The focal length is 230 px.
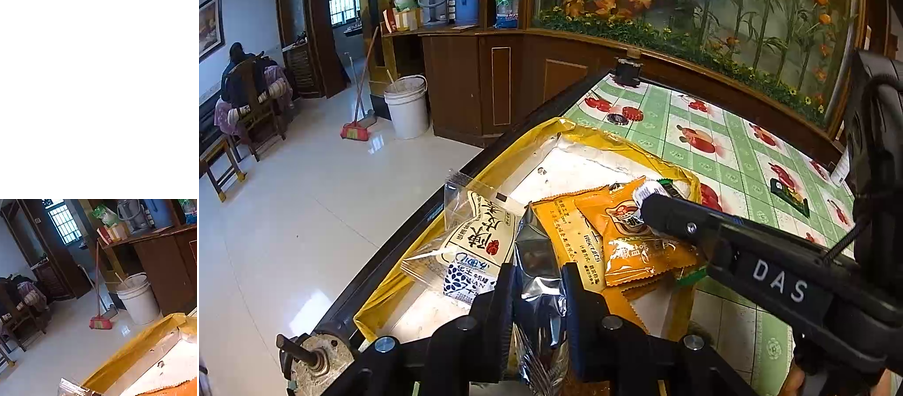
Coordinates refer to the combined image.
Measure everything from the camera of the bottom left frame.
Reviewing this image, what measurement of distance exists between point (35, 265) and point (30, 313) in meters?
1.73

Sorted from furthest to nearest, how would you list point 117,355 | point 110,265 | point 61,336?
point 61,336, point 110,265, point 117,355

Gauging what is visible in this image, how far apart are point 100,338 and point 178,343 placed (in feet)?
6.21

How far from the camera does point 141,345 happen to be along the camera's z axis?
0.27m

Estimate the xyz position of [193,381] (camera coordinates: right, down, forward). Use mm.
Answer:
(73, 63, 155)

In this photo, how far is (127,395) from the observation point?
0.25 metres

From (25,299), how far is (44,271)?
1.23 metres

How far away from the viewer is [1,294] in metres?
2.85

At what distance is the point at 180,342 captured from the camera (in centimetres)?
28.7

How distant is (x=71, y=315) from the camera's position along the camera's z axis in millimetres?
3214

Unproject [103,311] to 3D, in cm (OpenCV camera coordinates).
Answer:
(5.5, 16.0, 259.7)

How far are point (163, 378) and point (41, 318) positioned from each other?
11.158ft

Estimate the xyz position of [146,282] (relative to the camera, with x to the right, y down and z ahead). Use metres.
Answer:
(0.394, -0.129, 1.875)

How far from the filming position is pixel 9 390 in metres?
2.21

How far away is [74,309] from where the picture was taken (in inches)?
134.91

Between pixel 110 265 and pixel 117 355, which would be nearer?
pixel 117 355

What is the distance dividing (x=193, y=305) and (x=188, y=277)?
3.741 feet

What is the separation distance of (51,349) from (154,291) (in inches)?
54.79

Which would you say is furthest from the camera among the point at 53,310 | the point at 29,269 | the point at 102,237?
the point at 29,269

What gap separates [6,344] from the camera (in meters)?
3.53

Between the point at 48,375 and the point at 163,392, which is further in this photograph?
the point at 48,375

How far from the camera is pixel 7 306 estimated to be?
290.7 centimetres

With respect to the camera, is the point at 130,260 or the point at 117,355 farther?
the point at 130,260
